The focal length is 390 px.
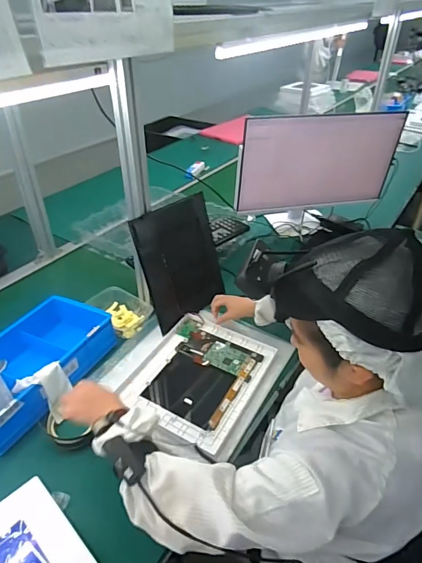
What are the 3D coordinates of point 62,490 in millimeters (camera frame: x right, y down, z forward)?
(-258, 363, 685)

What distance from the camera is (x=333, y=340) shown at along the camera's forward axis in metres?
0.504

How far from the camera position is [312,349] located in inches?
21.56

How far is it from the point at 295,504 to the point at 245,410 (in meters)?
0.291

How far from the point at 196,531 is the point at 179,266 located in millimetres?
574

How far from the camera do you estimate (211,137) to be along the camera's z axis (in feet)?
7.040

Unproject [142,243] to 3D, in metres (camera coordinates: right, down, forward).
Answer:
(-0.155, -0.087, 0.896)

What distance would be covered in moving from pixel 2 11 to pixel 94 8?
151mm

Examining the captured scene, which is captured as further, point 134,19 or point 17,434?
point 17,434

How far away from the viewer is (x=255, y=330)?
0.984 m

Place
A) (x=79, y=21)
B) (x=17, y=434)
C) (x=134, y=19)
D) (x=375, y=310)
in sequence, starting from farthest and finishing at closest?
1. (x=17, y=434)
2. (x=134, y=19)
3. (x=79, y=21)
4. (x=375, y=310)

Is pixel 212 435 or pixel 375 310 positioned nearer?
pixel 375 310

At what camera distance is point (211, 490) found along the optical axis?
21.08 inches

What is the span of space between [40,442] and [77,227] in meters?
0.753

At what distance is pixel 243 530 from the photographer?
1.699 feet

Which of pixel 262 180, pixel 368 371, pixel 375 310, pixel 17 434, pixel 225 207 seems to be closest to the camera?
pixel 375 310

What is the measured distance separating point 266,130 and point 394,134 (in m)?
0.413

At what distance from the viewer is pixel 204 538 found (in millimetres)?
533

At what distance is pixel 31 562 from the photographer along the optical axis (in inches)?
23.06

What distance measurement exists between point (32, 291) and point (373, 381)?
3.339 feet

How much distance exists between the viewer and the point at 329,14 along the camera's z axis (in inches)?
55.04

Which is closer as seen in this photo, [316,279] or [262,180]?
[316,279]

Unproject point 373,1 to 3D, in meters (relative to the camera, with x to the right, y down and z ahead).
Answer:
(0.633, -1.086, 1.533)
